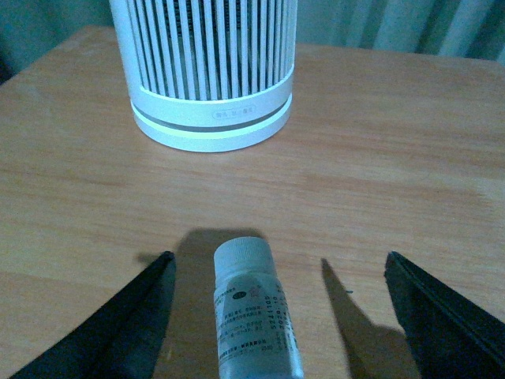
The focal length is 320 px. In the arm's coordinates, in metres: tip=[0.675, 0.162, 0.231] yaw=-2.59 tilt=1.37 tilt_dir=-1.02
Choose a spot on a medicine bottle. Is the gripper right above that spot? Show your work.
Medicine bottle: pixel (252, 317)
Where the gripper would land: (273, 308)
Error right in the picture ≈ -0.008 m
Error up in the picture ≈ -0.004 m
Picture right, in the arm's axes = (cos(yaw), sin(yaw)) = (cos(-2.59), sin(-2.59)) = (-0.852, -0.524)
Picture up, in the arm's axes = (-sin(yaw), cos(yaw)) = (0.524, -0.852)
Move = error right × picture right + error up × picture up = -0.008 × (-0.852, -0.524) + (-0.004) × (0.524, -0.852) = (0.005, 0.008) m
Goal = tip + move = (0.675, 0.162) + (0.005, 0.008) = (0.680, 0.170) m
Length of the move = √(0.005² + 0.008²) = 0.009 m
Lined up (within 0.02 m)? 0.009 < 0.02, so yes
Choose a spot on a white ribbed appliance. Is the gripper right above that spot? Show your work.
White ribbed appliance: pixel (208, 72)
Where the gripper would land: (273, 308)
Error right in the picture ≈ -0.036 m
Error up in the picture ≈ 0.130 m
Picture right, in the arm's axes = (cos(yaw), sin(yaw)) = (cos(-2.59), sin(-2.59)) = (-0.852, -0.524)
Picture up, in the arm's axes = (-sin(yaw), cos(yaw)) = (0.524, -0.852)
Move = error right × picture right + error up × picture up = -0.036 × (-0.852, -0.524) + 0.130 × (0.524, -0.852) = (0.099, -0.092) m
Goal = tip + move = (0.675, 0.162) + (0.099, -0.092) = (0.774, 0.070) m
Length of the move = √(0.099² + (-0.092)²) = 0.135 m
Lined up (within 0.02 m)? 0.135 ≥ 0.02, so no
